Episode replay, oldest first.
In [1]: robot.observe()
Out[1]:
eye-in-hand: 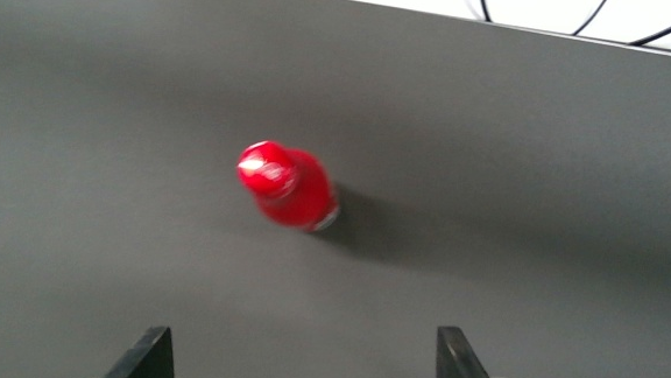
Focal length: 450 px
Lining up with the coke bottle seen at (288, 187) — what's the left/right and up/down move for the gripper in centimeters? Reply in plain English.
In the plane perpendicular to the gripper's axis, the tool must move to align with the coke bottle seen at (288, 187) by 1.2 cm to the left and 3.8 cm up.

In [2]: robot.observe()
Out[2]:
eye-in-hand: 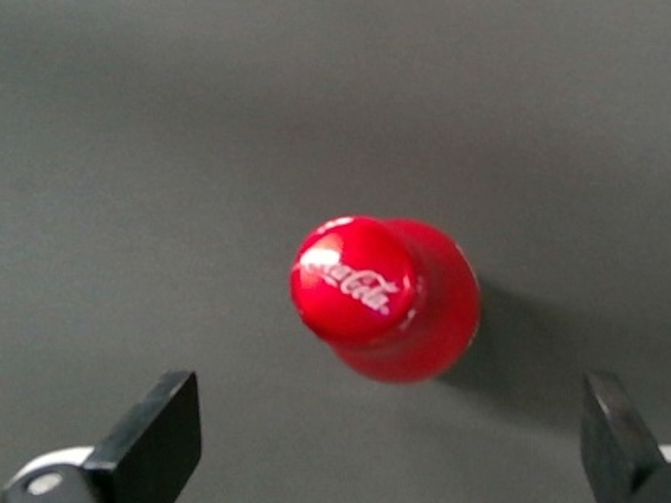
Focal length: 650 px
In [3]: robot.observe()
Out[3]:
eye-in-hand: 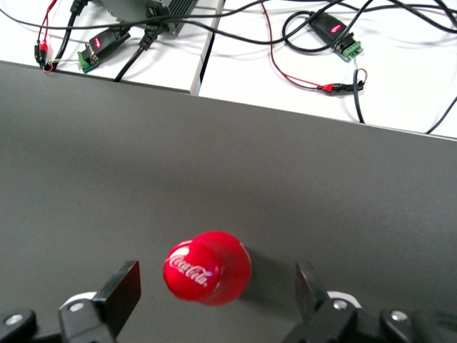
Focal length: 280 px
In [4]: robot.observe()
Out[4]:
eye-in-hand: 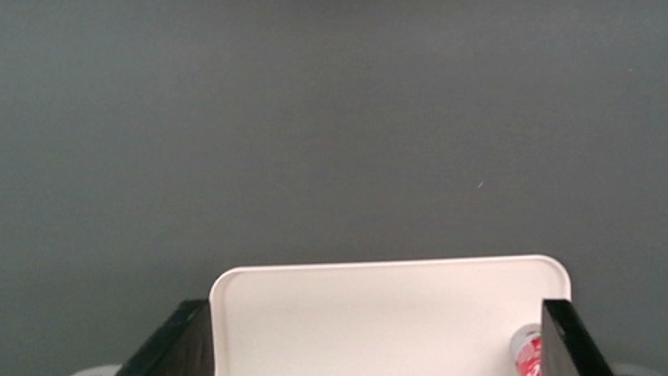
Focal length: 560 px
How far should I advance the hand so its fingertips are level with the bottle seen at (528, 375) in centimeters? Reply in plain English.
Along where the gripper points, the separation between its tips and the bottle seen at (528, 375) is 34.1 cm.

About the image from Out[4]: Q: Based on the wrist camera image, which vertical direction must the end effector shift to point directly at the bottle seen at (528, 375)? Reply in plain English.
To point right at the bottle seen at (528, 375), the image-frame shift for the gripper is down.

